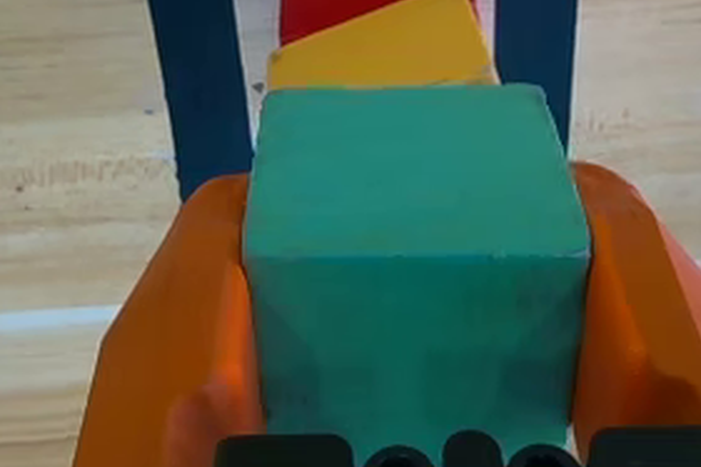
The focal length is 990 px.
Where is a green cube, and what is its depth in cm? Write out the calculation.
Location: (415, 243)
Edges: (251, 279), (585, 269)
Span in the image = sqrt((585 - 251)**2 + (279 - 269)**2) = 334 px
Real span ~ 3.9 cm
Distance = focal length * real span / span in the image = 990 * 3.9 / 334 = 11.6 cm
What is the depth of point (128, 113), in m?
0.246
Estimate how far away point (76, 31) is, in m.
0.234
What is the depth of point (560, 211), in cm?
11.9
